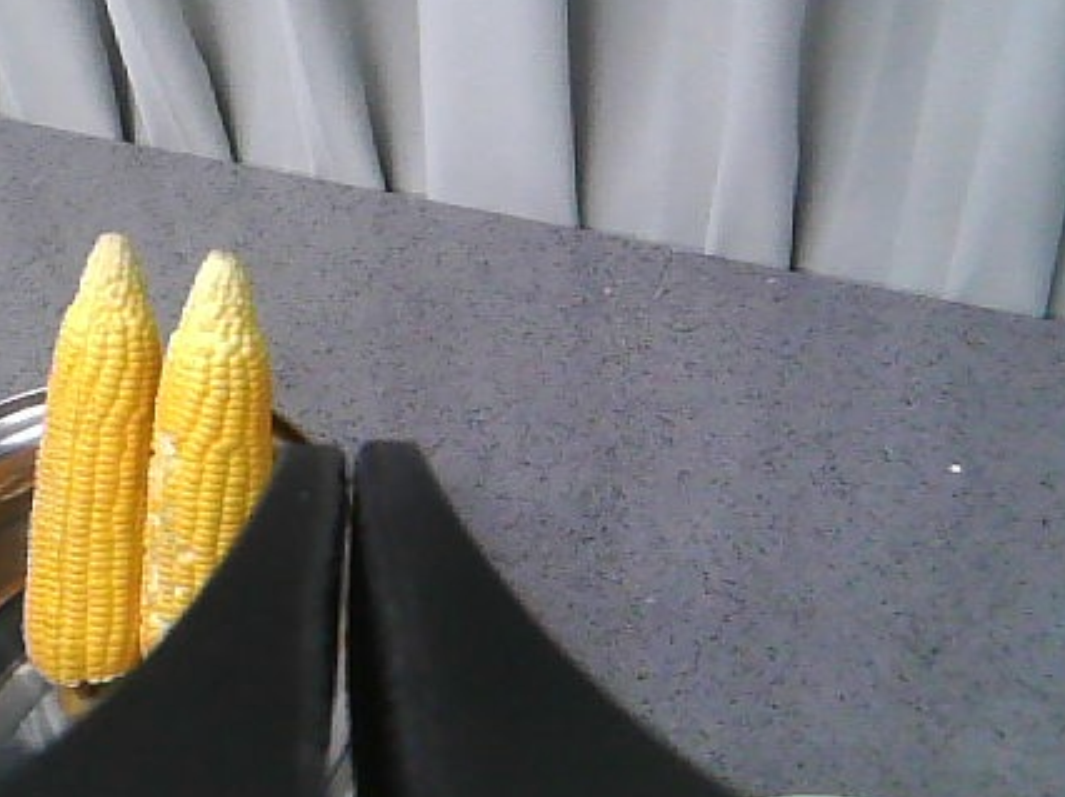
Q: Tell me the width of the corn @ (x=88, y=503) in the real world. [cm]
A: 4.3 centimeters
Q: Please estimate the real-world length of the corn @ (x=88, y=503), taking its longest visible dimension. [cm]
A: 17.8 centimeters
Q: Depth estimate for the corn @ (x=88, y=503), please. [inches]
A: 18.9 inches
